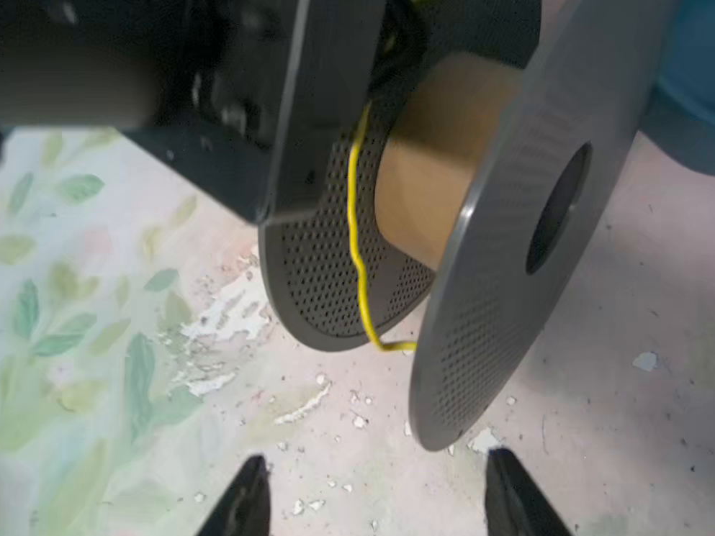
### right of the claw: the cardboard core at (440, 151)?
yes

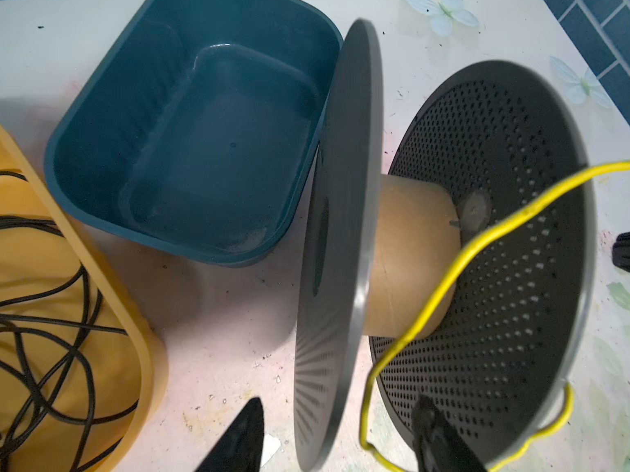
### right of the claw: the empty blue tub at (192, 151)?
no

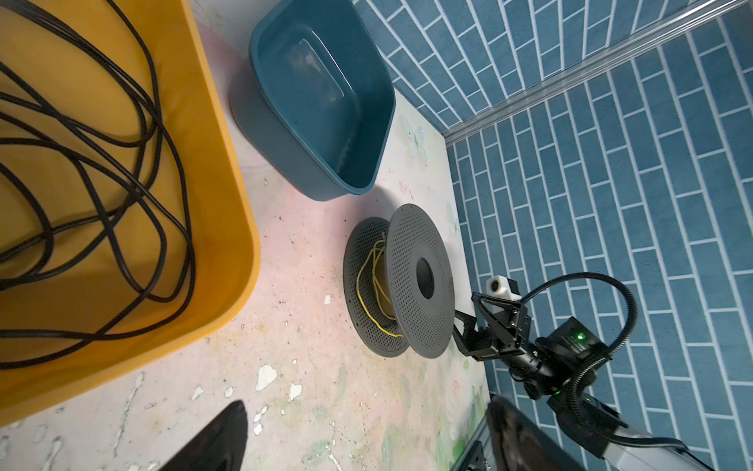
### right of the claw: the yellow bin at (228, 228)?
no

